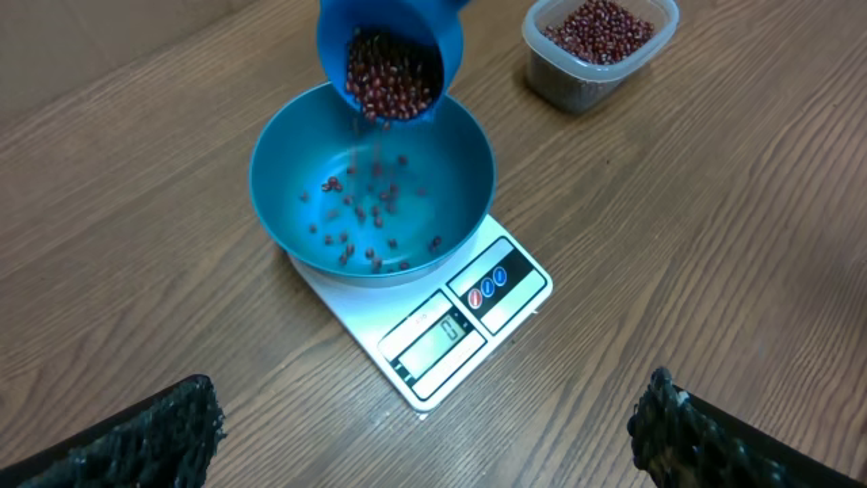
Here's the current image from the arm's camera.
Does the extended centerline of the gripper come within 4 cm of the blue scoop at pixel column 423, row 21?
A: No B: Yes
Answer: A
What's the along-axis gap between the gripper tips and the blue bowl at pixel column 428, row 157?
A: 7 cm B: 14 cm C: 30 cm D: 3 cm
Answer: C
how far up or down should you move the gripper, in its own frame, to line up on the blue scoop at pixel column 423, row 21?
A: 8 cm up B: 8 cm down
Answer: A
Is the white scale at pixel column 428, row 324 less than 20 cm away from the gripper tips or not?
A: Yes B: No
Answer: B
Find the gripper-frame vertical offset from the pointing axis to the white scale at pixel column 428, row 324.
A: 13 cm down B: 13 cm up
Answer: A
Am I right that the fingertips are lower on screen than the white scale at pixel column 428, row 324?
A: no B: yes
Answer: B
